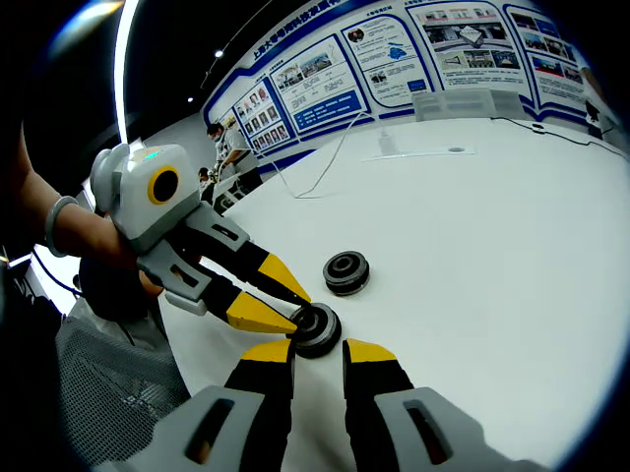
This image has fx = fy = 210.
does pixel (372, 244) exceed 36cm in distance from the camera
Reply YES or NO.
NO.
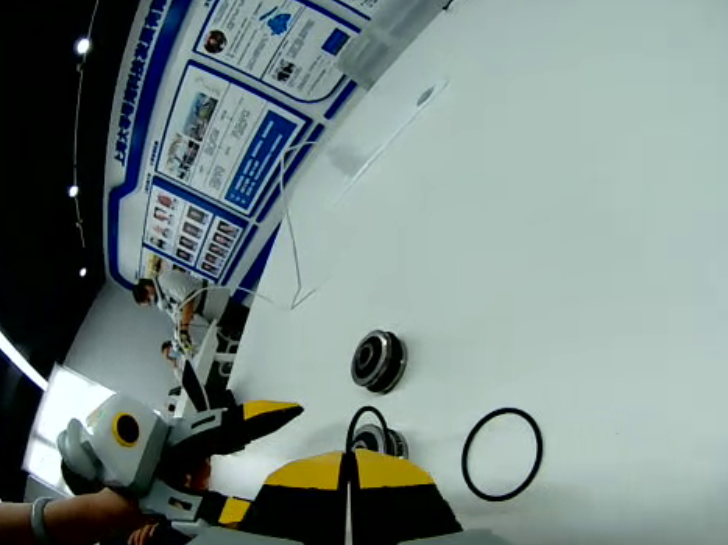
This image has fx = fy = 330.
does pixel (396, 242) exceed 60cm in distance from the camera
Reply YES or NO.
NO.
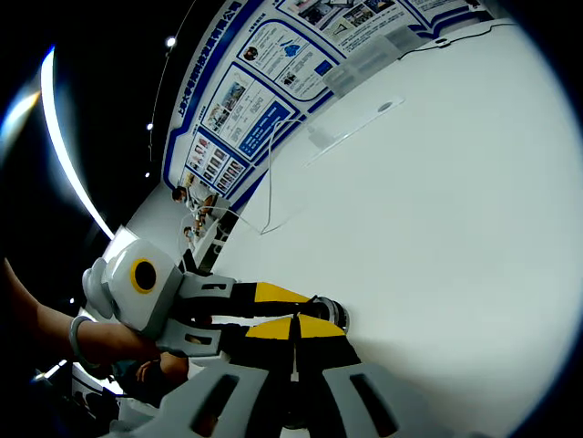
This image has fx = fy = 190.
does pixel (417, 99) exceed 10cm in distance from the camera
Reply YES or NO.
YES.
